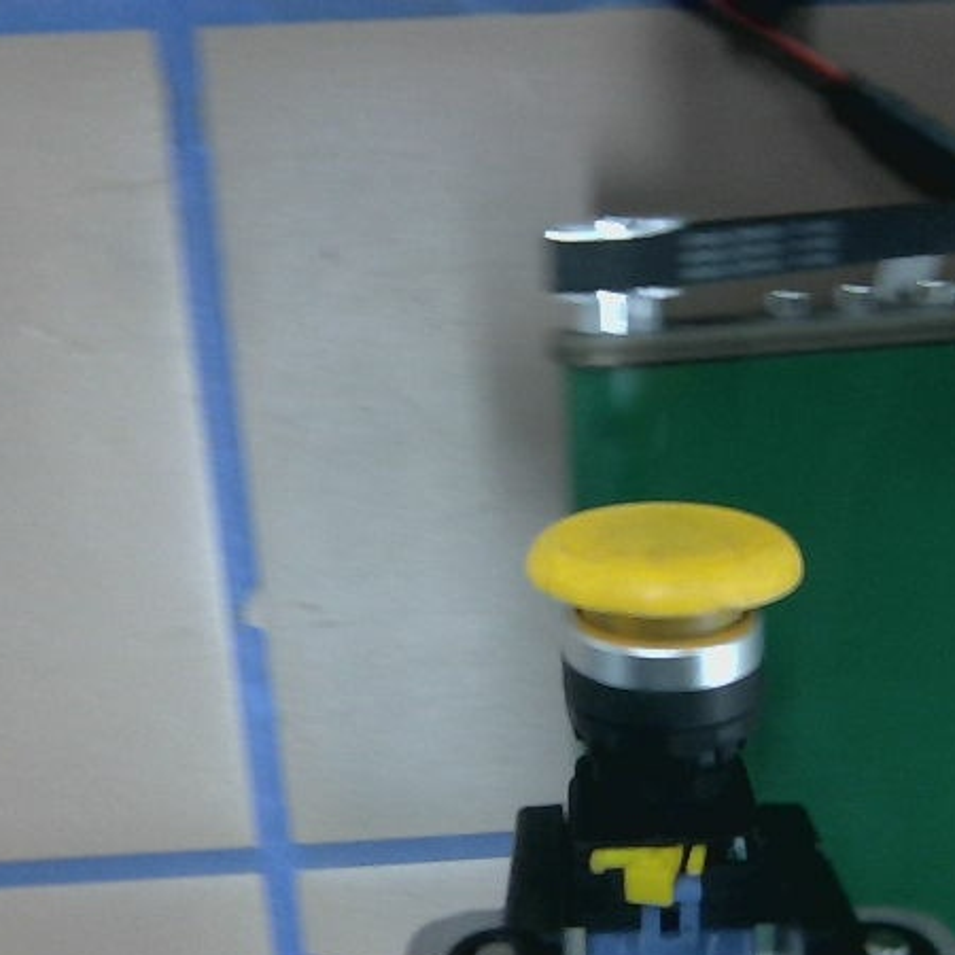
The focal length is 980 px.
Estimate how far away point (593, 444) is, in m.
0.192
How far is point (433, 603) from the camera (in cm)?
28.0
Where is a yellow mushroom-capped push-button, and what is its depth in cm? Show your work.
Location: (635, 561)
Edge pixels: (527, 560), (801, 560)
Span in pixels = 801 - 527 = 274 px
Real span ≈ 4.2 cm
Depth = focal length * real span / span in pixels = 980 * 4.2 / 274 = 15.0 cm
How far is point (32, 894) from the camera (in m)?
0.305
